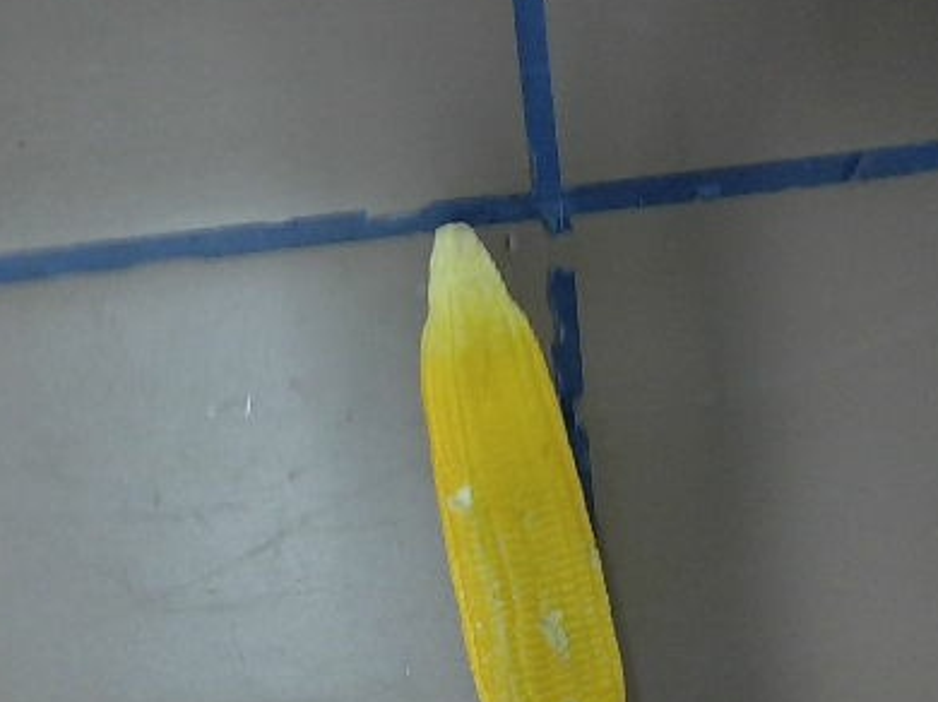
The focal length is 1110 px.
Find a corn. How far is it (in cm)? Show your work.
Position in the image: (527, 582)
Opposite edges: (439, 508), (578, 479)
Size in the image = sqrt((578 - 439)**2 + (508 - 479)**2) = 142 px
Physical size ~ 4.5 cm
Depth = focal length * physical size / size in the image = 1110 * 4.5 / 142 = 35.2 cm
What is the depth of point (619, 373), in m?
0.385
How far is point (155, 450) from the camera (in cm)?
39.0
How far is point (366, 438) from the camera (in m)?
0.390
